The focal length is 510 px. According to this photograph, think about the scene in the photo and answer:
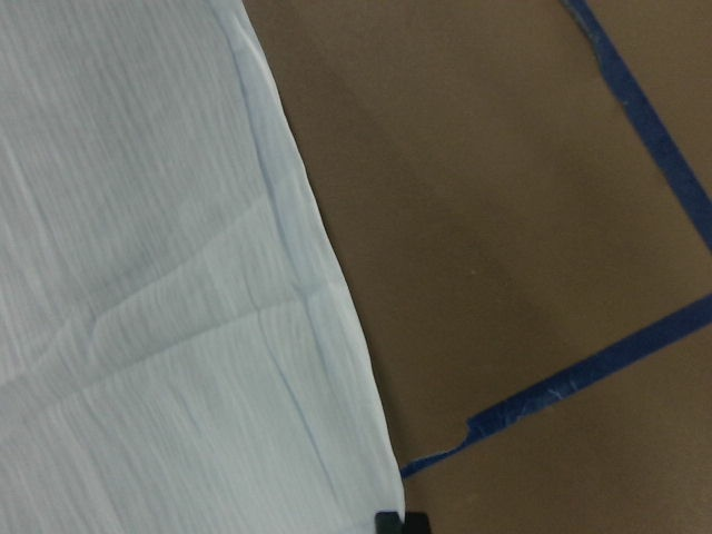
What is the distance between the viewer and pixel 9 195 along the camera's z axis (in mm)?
247

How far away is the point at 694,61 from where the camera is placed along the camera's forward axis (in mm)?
200

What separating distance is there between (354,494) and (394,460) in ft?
0.08

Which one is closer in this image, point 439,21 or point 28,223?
point 439,21

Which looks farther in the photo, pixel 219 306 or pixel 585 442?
pixel 219 306

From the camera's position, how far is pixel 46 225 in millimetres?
242

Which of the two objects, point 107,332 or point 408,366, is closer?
point 408,366

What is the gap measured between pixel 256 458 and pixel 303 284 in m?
0.08

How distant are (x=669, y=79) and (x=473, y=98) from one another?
0.07 meters

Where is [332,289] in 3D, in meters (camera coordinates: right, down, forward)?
(-0.011, 0.010, 0.217)

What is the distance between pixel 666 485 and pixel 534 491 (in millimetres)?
49

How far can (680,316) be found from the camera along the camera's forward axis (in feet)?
0.65

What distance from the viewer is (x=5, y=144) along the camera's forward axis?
249mm

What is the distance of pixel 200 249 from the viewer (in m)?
0.23

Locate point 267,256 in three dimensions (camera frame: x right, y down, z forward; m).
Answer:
(-0.039, -0.004, 0.223)

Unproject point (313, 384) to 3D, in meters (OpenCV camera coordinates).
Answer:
(-0.019, 0.050, 0.218)

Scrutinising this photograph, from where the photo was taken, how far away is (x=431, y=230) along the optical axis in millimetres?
213

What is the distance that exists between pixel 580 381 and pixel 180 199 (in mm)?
185

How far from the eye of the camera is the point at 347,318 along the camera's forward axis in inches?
8.50

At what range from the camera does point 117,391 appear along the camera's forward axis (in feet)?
0.76
